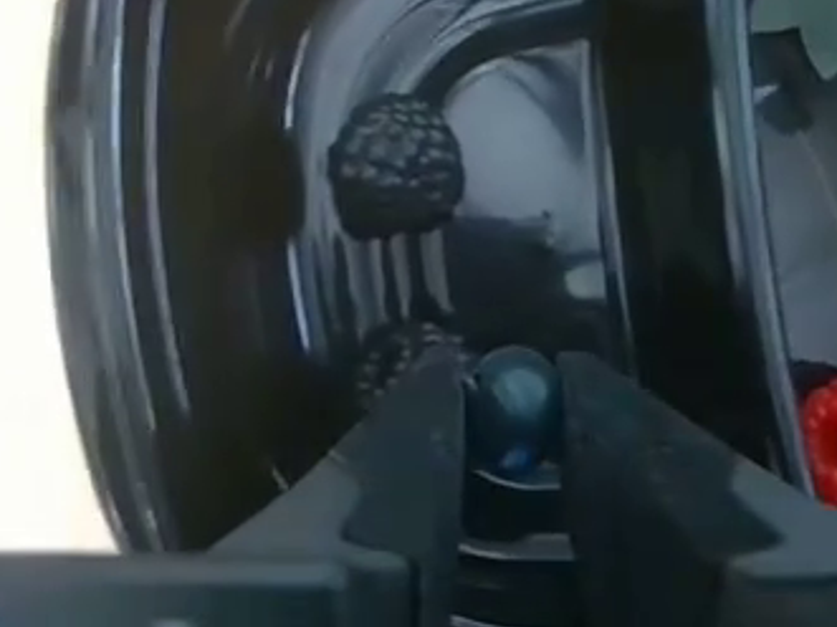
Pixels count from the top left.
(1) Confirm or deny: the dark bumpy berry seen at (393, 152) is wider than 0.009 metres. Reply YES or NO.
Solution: YES.
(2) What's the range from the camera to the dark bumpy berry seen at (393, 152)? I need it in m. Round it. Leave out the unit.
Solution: 0.13
